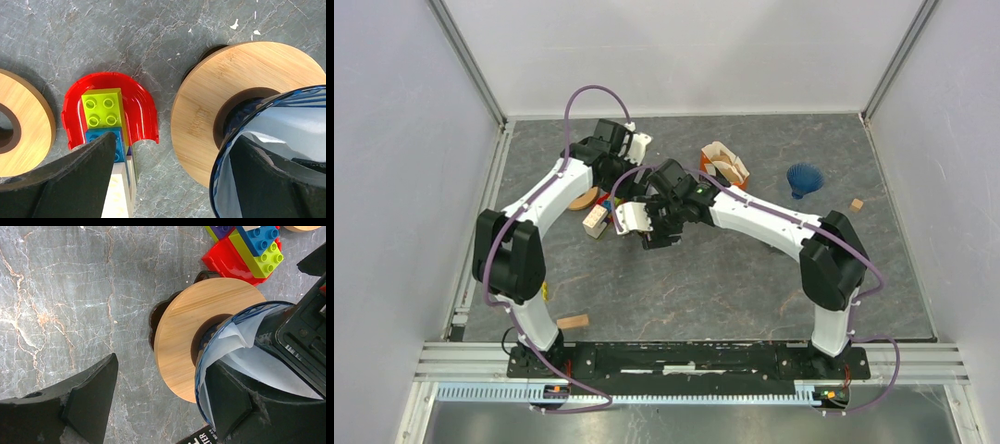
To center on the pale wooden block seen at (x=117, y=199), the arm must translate left.
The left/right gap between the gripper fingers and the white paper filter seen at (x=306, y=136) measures 7.7 centimeters to the right.
